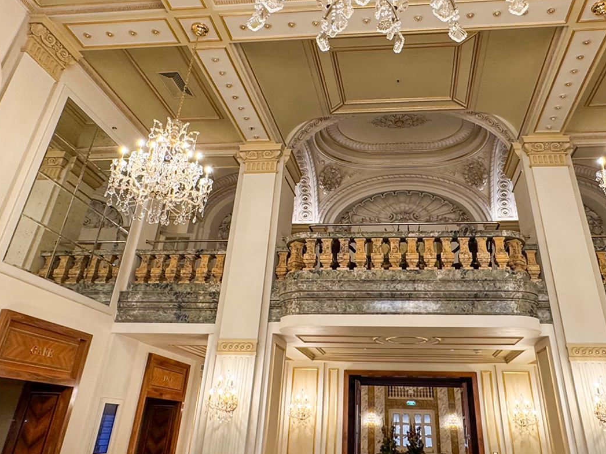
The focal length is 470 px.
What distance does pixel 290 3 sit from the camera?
210 inches

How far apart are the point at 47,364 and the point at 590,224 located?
32.4 feet

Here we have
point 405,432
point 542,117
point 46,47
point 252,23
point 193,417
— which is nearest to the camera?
point 252,23

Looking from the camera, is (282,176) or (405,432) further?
(405,432)

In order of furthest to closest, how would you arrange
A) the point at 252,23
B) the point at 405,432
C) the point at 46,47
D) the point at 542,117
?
1. the point at 405,432
2. the point at 542,117
3. the point at 46,47
4. the point at 252,23

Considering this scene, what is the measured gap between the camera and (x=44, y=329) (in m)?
5.67

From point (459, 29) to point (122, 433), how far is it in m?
6.97

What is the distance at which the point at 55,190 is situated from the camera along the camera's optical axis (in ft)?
20.0

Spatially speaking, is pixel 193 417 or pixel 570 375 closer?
pixel 570 375

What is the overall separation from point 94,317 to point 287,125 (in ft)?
13.0

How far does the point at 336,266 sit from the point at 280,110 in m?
2.59

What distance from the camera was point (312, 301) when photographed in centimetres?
634

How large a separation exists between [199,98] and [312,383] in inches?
216

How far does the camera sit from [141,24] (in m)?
5.78

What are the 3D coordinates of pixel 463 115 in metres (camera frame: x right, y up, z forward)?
(2.64, 1.82, 7.48)

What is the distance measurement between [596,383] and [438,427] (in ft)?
36.3

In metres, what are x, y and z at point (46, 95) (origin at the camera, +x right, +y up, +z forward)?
(-3.04, 1.59, 5.80)

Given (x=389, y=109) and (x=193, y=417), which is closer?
(x=389, y=109)

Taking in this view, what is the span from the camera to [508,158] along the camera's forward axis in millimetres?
8898

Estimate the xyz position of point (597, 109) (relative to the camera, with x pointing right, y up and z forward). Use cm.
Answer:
(459, 184, 702)

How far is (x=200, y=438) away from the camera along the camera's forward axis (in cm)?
607

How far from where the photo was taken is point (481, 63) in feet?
20.9

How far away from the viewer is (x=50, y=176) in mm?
5960
